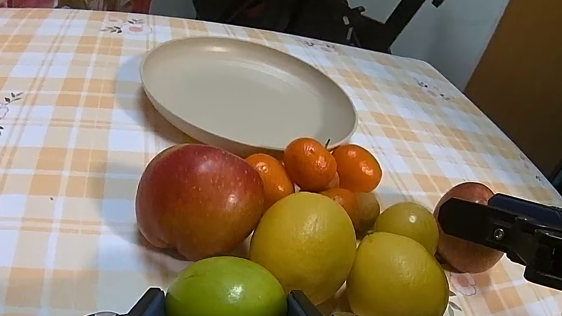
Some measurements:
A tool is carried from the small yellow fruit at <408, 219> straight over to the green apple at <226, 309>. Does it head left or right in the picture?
left
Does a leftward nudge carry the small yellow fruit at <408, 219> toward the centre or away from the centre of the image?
toward the centre
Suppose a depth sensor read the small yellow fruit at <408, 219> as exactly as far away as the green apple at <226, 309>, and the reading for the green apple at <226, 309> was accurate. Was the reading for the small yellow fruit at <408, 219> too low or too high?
too low
